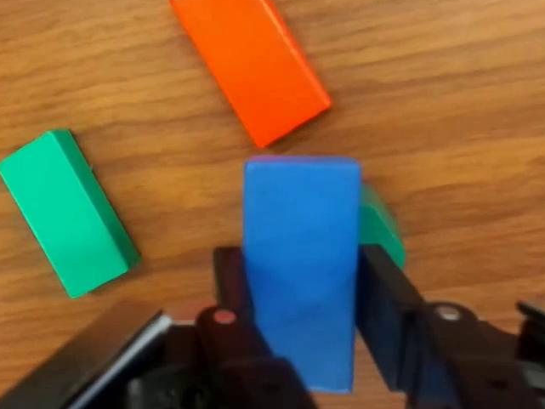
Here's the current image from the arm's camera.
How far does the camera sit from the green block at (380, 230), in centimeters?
19.1

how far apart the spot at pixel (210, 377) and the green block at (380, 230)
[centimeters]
9.2

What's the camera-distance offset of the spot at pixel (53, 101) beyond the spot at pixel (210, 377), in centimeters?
12.7

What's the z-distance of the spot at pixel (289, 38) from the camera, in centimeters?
20.9

